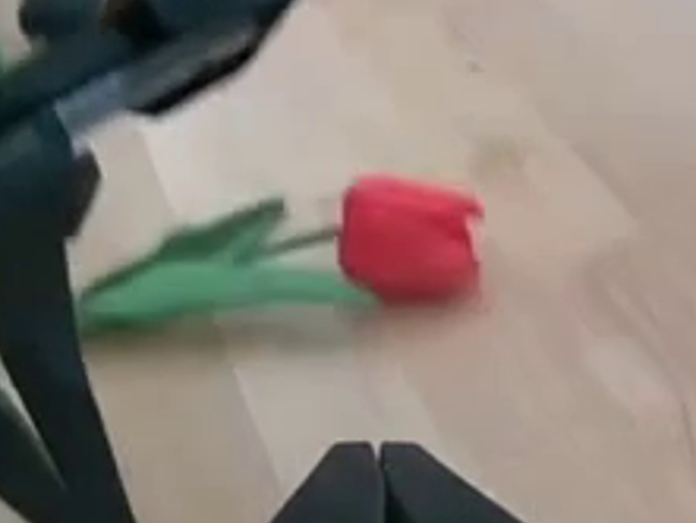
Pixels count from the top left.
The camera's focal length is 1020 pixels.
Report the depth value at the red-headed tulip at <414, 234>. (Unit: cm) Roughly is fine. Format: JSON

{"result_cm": 31}

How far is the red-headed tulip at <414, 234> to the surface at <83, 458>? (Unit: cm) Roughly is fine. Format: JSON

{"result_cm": 15}

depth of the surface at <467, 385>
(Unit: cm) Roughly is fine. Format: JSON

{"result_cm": 29}

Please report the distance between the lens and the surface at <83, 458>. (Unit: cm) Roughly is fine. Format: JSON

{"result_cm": 19}

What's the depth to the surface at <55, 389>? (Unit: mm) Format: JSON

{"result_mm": 184}

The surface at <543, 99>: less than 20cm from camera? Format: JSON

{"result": false}

